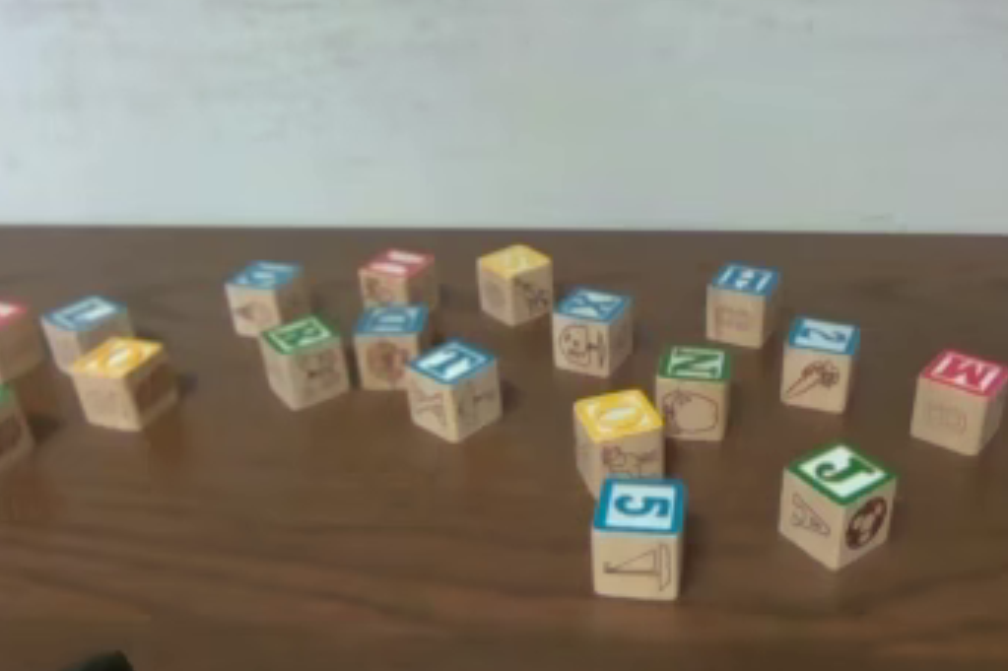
**Counting pixel rows from the top of the image, which of the blue-lettered cube at (595,329) or the block at (838,483) has the higher row index?**
The block.

**If you rotated the image a half turn, which side of the blue-lettered cube at (595,329) would the block at (838,483) be on, right or left?**
Left.

**If I tell you to grab whichever is farther right in the image, which do you take, the block at (838,483) or the blue-lettered cube at (595,329)?**
The block.

